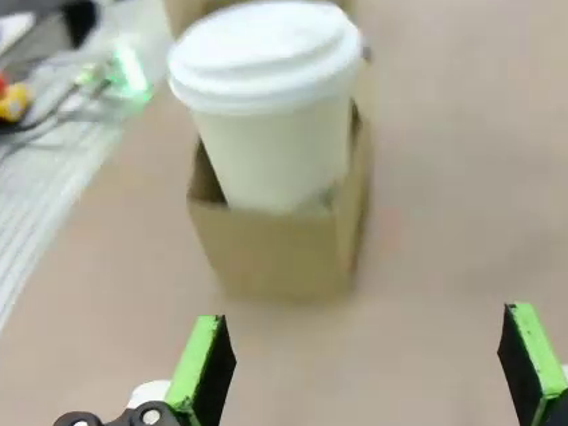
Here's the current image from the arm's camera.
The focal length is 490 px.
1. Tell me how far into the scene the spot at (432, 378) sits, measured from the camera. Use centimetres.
26.4 centimetres or so.
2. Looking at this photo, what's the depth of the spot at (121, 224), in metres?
It's roughly 0.393 metres from the lens.
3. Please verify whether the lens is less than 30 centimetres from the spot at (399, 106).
No
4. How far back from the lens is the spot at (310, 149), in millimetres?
It's 230 millimetres away.
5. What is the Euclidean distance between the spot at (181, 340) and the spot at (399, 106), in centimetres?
It's about 28.7 centimetres.
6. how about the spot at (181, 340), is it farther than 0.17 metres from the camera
Yes
